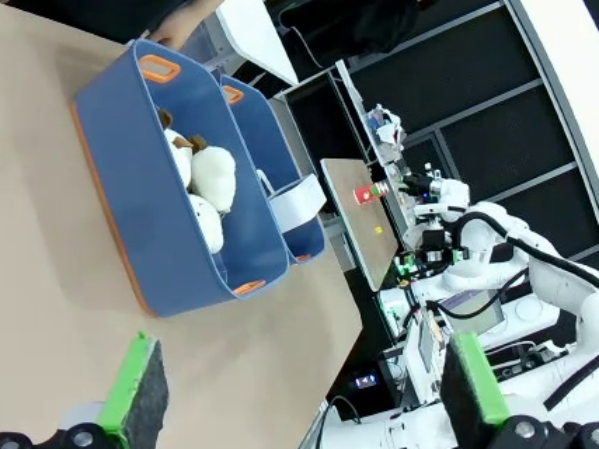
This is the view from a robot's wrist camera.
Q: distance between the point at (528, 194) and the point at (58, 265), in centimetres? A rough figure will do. ~440 centimetres
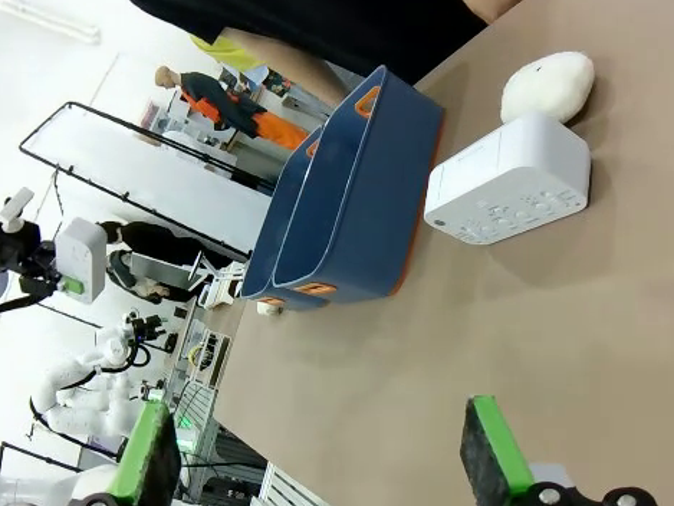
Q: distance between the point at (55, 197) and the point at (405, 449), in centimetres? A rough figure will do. ~494 centimetres
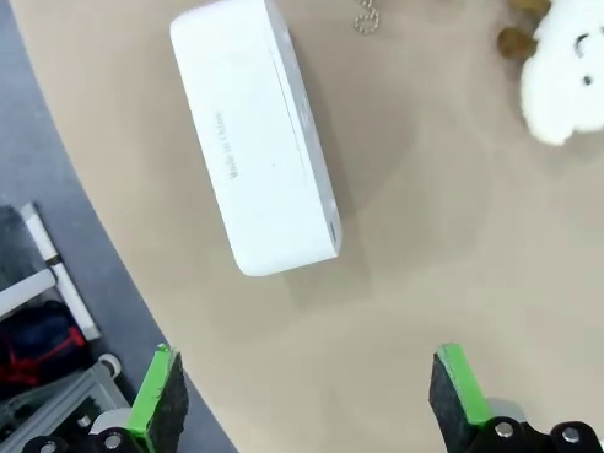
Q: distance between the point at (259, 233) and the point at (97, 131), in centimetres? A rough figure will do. ~16 centimetres
